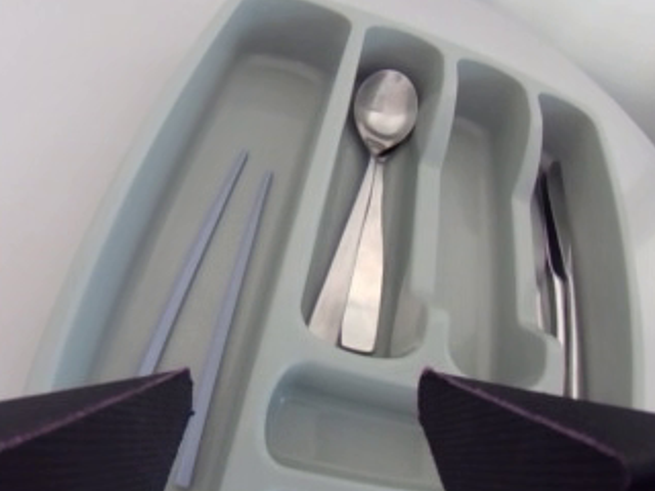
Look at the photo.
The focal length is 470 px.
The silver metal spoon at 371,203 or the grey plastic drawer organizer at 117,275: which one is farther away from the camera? The silver metal spoon.
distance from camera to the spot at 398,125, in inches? 12 in.
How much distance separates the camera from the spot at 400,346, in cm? 20 cm.
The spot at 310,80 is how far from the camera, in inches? 13 in.
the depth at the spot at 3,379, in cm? 17 cm.
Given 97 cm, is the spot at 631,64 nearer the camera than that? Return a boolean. True
